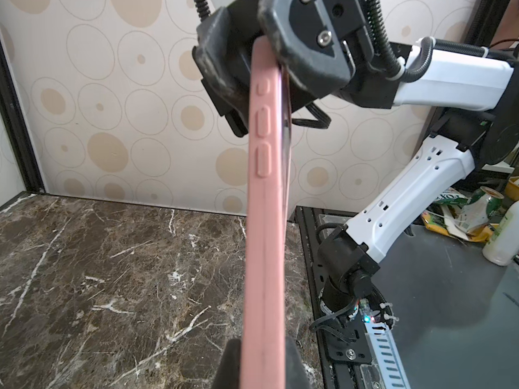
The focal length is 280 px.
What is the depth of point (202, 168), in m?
0.737
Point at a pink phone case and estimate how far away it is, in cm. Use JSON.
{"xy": [263, 373], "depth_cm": 6.4}
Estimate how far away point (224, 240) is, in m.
0.628
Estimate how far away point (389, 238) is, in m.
0.410
